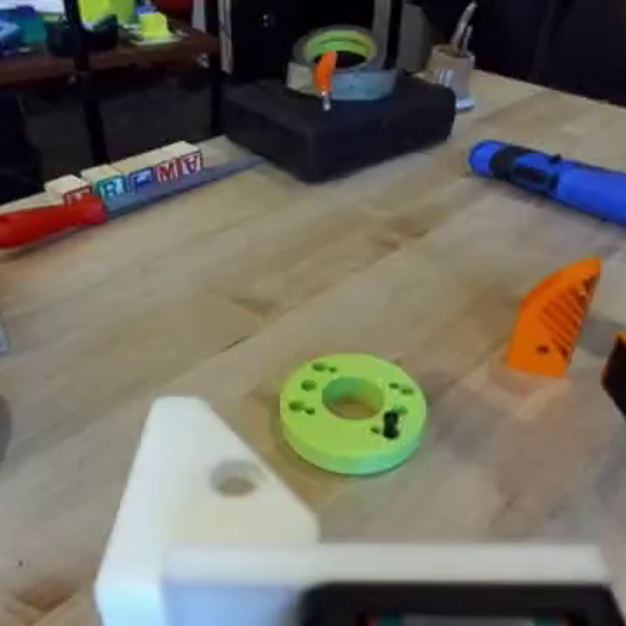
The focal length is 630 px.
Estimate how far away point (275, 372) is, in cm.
43.1
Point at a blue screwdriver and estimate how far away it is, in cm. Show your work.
Pixel: (618, 197)
Edge pixels: (574, 208), (586, 166)
Apparent size = √((586 - 574)² + (208 - 166)²) = 44 px
Physical size ≈ 4.1 cm
Depth = focal length × physical size / apparent size = 630 × 4.1 / 44 = 58.7 cm
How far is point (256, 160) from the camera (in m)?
0.707
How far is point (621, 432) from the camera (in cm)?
39.7
